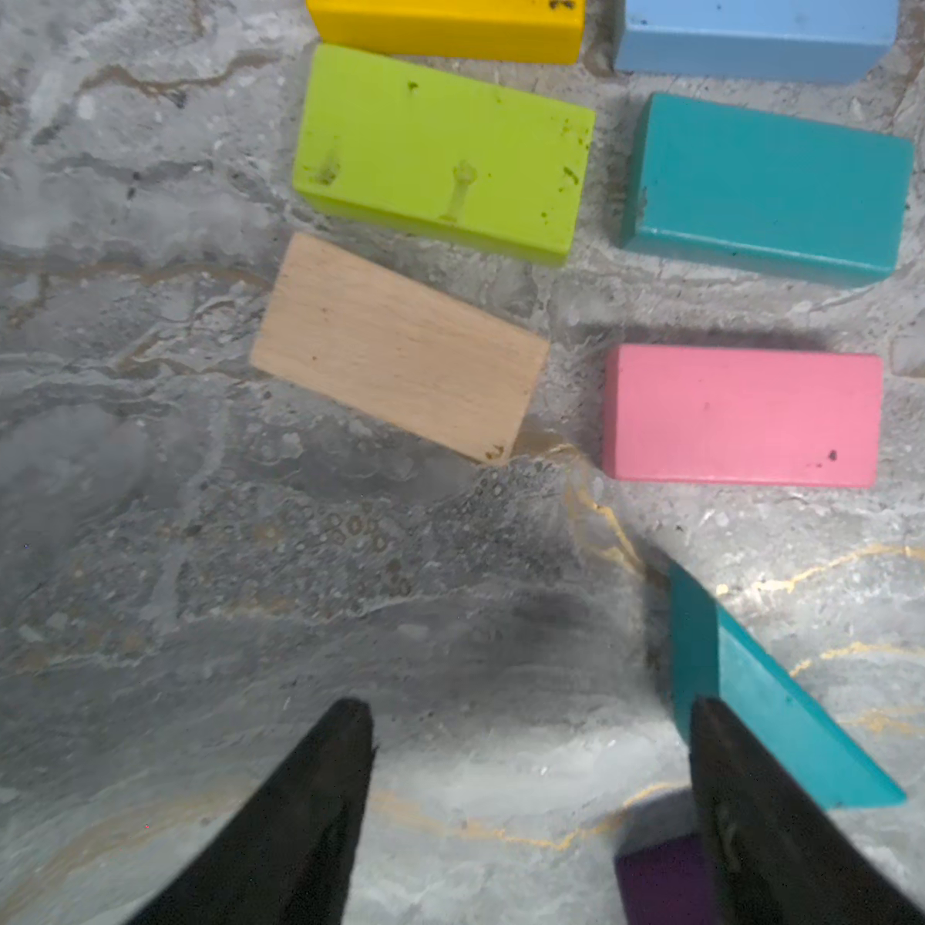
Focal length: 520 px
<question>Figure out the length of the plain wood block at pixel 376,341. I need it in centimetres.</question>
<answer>5.9 centimeters</answer>
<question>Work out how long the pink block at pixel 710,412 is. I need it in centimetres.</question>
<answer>6.2 centimeters</answer>
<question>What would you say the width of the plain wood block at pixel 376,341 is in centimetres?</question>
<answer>2.9 centimeters</answer>
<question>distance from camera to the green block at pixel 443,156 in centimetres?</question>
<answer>11.0 centimeters</answer>
